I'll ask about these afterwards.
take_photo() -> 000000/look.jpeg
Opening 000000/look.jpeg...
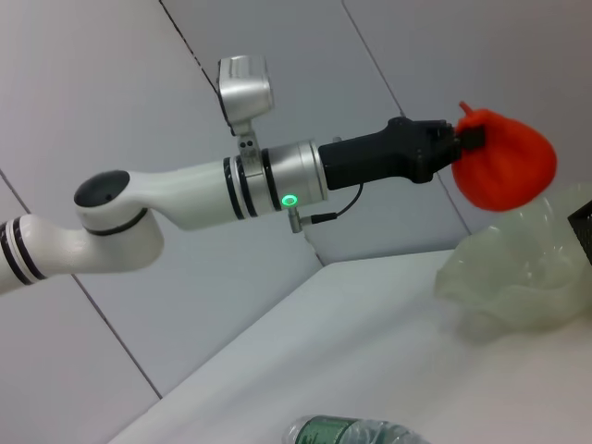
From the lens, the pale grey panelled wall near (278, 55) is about 0.878 m away.
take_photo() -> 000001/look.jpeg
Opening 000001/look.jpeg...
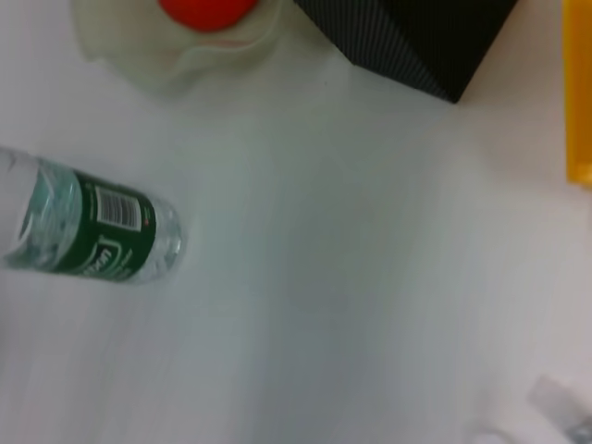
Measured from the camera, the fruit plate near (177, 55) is 0.378 m away.
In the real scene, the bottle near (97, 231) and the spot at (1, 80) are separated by 0.293 m, point to point.
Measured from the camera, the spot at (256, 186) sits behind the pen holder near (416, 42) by 0.107 m.
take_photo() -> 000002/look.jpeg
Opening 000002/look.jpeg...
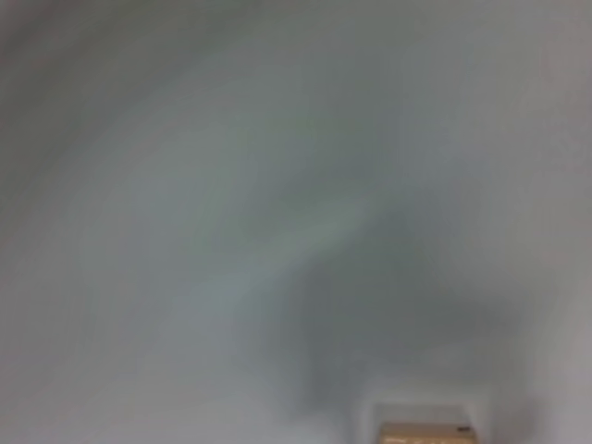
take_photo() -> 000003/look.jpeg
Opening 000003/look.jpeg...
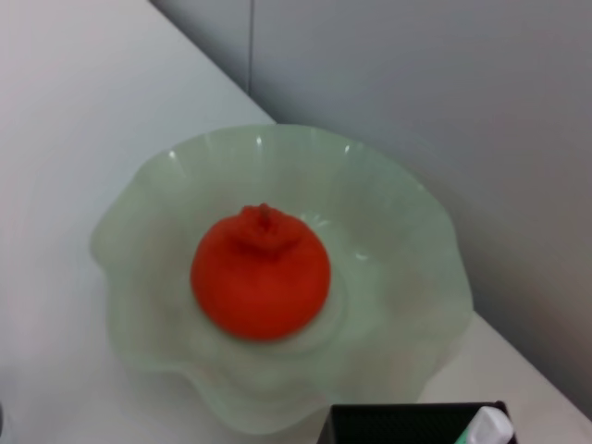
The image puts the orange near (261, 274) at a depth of 0.318 m.
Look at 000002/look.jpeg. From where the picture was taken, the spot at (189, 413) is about 0.209 m away.
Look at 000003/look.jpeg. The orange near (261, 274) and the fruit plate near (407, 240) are 0.103 m apart.
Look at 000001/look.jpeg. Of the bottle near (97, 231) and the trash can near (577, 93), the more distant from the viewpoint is the bottle.
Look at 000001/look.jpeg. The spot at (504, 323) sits 0.254 m from the camera.
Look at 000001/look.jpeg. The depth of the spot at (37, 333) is 0.415 m.
